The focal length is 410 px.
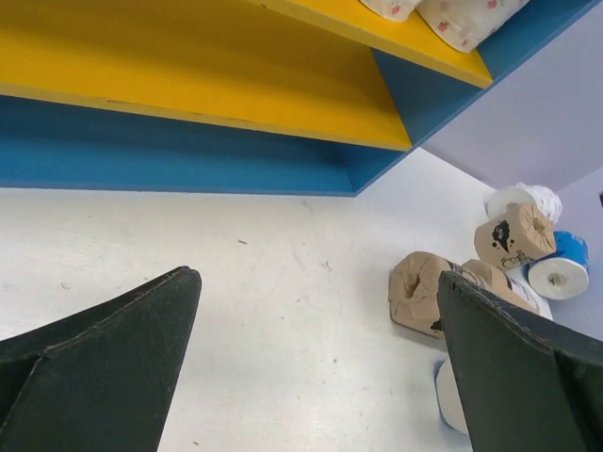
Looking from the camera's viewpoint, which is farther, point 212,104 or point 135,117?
point 135,117

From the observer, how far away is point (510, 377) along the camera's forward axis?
85 mm

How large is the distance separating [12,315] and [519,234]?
730 mm

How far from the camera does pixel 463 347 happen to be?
117 millimetres

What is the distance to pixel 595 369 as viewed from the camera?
58 millimetres

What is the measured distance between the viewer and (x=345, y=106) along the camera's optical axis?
1.661ft

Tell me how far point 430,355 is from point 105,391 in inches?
22.59

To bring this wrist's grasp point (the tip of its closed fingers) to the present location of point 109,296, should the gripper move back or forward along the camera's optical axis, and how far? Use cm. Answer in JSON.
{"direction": "forward", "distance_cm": 25.4}

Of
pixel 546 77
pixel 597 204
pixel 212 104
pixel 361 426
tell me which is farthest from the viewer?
pixel 597 204

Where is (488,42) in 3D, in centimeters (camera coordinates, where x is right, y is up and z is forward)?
(21.6, 21.1, 45.5)

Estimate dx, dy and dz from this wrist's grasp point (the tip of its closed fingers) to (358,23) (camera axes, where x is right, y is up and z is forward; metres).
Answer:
(0.041, 0.185, 0.182)

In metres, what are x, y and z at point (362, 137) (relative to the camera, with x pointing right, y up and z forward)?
(0.076, 0.108, 0.499)

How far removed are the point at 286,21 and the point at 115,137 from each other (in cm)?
25.0

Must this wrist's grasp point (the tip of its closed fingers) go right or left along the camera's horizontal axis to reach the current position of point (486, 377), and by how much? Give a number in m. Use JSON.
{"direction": "right", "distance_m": 0.041}

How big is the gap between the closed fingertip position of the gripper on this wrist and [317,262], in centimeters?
41.0

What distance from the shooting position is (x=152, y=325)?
0.114 metres

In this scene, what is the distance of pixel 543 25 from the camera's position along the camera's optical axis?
0.407 meters

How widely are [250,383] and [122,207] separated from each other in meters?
0.233

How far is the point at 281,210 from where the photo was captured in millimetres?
567

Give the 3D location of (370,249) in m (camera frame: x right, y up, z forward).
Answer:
(0.108, -0.036, 0.625)

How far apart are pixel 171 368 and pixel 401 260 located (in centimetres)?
51.4

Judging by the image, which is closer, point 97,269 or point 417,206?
point 97,269

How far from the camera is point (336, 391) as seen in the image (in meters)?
0.483

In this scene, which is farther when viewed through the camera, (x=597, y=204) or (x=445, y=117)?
(x=597, y=204)

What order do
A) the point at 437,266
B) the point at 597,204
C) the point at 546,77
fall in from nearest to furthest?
the point at 437,266, the point at 546,77, the point at 597,204

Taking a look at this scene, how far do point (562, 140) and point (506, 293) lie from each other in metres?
0.439

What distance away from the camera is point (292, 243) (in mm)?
551
